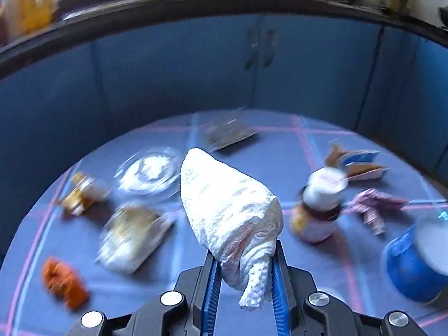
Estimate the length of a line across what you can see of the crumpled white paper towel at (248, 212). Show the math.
Actual size ≈ 3.7 cm
Endpoints: (200, 243), (275, 195)
Apparent size = sqrt((275 - 200)^2 + (243 - 195)^2) = 89 px
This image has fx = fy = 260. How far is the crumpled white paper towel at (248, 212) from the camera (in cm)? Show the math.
Distance = focal length * actual size / apparent size = 260 * 3.7 / 89 = 10.8 cm
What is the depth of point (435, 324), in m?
0.180
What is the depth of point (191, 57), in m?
0.475
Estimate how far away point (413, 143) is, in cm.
131.4
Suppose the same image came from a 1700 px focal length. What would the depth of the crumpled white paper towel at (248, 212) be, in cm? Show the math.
Distance = focal length * actual size / apparent size = 1700 * 3.7 / 89 = 70.7 cm
